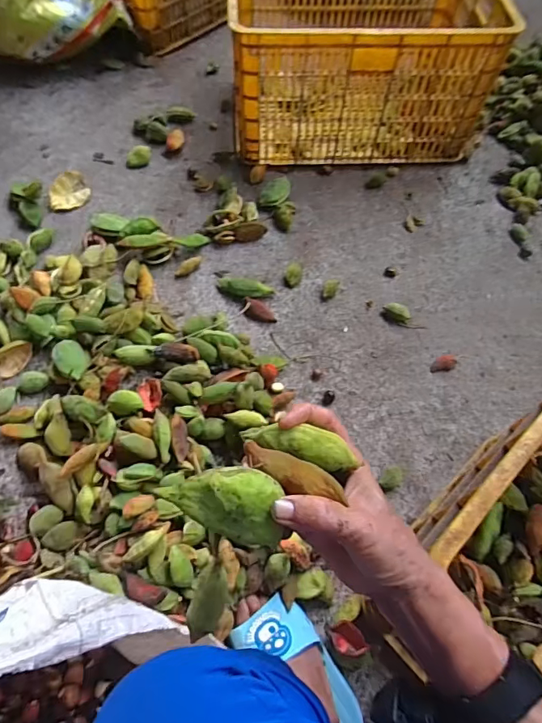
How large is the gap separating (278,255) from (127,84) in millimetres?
786

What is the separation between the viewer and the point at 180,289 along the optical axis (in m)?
0.977

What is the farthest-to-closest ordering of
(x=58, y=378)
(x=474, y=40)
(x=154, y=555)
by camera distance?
(x=474, y=40) → (x=58, y=378) → (x=154, y=555)

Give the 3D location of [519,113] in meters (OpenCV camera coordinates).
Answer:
(0.681, -0.679, 1.248)

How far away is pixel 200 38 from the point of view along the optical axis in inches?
57.93

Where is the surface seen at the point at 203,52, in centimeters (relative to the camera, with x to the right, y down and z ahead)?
(-21.1, -96.4, 142.4)

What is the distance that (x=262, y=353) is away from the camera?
0.913 metres

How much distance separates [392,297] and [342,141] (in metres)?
0.443

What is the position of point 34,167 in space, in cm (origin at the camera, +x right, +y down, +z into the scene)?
(-59.6, -48.8, 114.8)

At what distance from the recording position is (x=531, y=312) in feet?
3.185

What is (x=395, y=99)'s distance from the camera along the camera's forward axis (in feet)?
3.428

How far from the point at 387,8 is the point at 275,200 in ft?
2.268

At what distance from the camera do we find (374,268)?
3.347 ft

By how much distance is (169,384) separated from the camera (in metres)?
0.822

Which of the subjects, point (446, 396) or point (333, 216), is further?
point (333, 216)

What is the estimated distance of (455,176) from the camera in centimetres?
118.0

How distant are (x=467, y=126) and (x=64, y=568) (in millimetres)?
1260

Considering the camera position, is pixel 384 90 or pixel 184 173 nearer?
pixel 384 90

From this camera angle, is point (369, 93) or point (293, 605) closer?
point (293, 605)

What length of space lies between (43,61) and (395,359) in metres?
1.273

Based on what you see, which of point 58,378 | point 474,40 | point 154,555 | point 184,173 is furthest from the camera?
point 184,173

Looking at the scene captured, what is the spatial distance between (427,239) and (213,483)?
94.6cm

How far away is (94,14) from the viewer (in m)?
1.265
